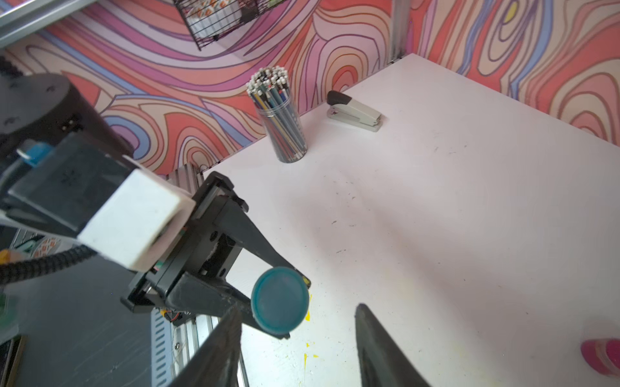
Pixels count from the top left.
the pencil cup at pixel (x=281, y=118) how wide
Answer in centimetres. Roughly 7.5 centimetres.
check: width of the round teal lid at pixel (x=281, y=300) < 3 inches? Yes.
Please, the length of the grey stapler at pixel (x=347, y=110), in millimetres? Roughly 144 millimetres.
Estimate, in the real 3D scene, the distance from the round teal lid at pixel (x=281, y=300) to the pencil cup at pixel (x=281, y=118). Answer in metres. Roughly 0.384 metres.
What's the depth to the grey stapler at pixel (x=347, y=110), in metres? Roughly 0.538 metres.
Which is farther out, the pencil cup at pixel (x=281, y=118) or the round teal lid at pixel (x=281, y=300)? The pencil cup.
